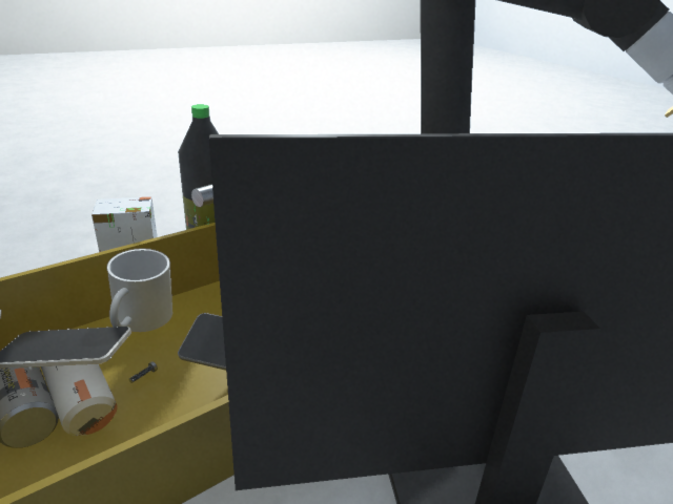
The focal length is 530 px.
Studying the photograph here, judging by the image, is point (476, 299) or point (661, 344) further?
point (661, 344)

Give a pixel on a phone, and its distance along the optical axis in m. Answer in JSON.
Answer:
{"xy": [63, 347], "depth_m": 0.658}

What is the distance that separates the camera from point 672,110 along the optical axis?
79.3 cm

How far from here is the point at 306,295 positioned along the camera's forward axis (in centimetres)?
41.9

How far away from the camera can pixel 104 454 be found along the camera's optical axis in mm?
509

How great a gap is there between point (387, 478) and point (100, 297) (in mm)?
533

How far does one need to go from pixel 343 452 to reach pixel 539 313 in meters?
0.23

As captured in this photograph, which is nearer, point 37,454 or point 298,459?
point 298,459

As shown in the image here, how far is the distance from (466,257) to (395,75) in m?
2.53

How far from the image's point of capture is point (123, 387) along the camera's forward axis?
0.74 m

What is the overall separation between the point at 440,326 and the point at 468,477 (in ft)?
0.92

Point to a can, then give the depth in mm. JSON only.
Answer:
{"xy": [25, 407], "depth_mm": 624}

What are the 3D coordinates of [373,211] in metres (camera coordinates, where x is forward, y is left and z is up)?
(0.391, -0.028, 0.030)

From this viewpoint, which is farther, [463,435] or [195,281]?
[195,281]

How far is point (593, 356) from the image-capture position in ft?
1.66

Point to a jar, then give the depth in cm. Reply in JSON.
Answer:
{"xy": [80, 397], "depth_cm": 63.1}

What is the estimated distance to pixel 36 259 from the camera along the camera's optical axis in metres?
1.03

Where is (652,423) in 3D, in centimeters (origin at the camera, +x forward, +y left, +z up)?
(57.4, -34.2, -18.6)

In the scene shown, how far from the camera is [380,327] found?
44.7 cm

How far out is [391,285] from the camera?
1.401ft

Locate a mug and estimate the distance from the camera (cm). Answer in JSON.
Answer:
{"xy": [143, 295], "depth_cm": 71.1}
